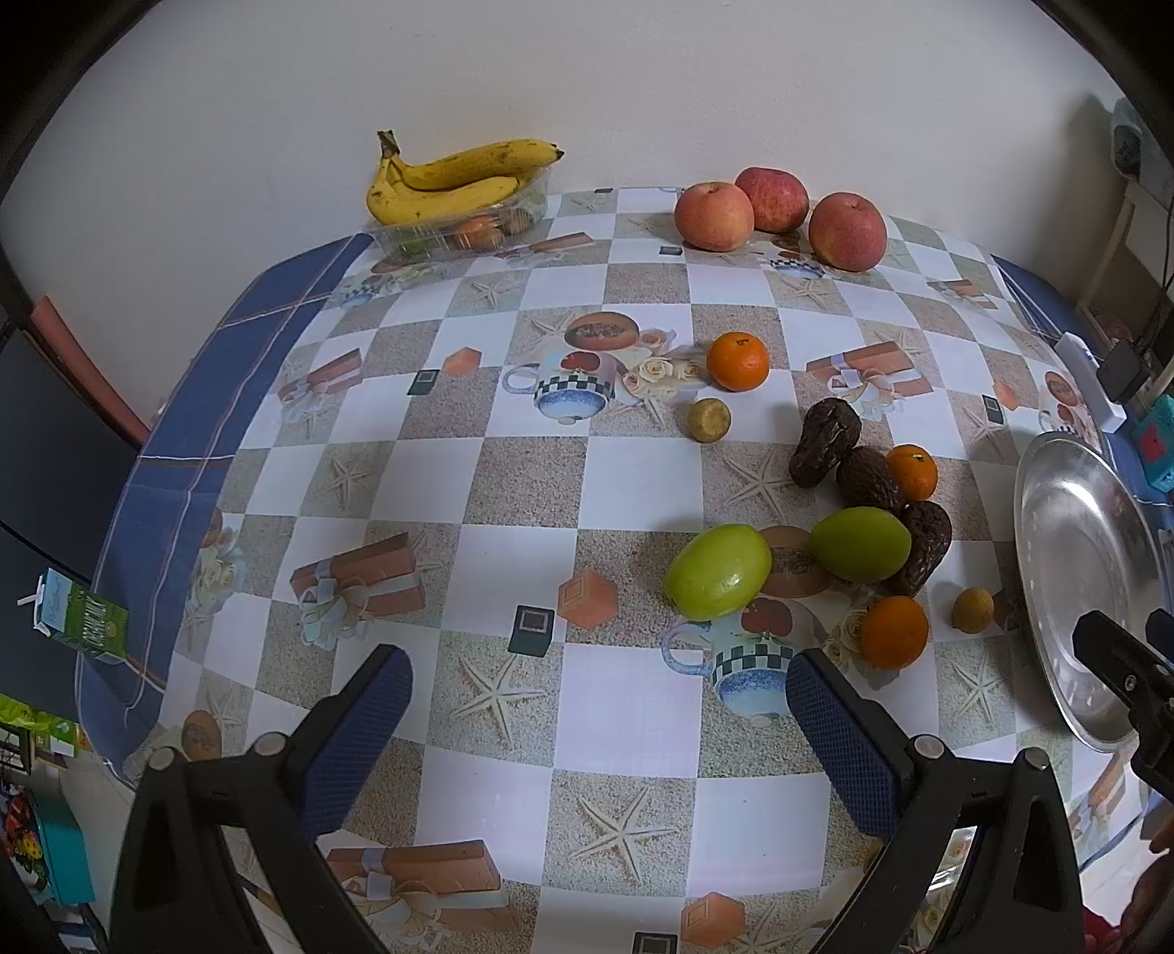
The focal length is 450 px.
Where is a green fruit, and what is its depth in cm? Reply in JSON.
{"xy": [719, 571], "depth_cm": 18.8}
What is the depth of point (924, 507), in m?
0.20
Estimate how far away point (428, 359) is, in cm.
31.7
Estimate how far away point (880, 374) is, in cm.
26.6
